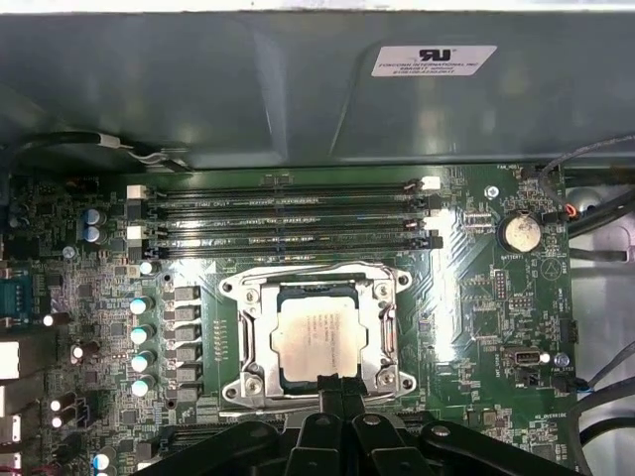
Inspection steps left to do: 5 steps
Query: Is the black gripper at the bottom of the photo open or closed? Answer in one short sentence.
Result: The gripper is closed.
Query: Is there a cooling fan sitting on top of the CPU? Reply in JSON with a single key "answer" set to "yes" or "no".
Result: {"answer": "no"}
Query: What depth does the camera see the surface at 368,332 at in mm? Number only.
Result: 208
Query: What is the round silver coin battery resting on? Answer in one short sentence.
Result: The coin battery is on the green circuit board.
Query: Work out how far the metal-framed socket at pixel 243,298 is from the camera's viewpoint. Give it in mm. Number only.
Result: 208
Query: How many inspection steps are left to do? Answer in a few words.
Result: 5 steps
